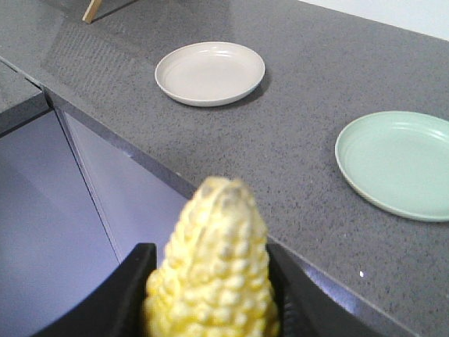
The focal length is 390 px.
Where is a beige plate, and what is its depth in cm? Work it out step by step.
Pixel: (210, 73)
Edges: (154, 74), (265, 74)
Size in the image = 265 - 154 = 111 px
Physical size ≈ 19.6 cm
Distance from the camera = focal length * physical size / size in the image = 390 * 19.6 / 111 = 68.9 cm
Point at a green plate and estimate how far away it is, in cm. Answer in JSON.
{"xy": [405, 165], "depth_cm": 52.0}
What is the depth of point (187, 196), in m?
0.56
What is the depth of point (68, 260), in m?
1.02
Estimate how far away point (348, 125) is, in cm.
54.8
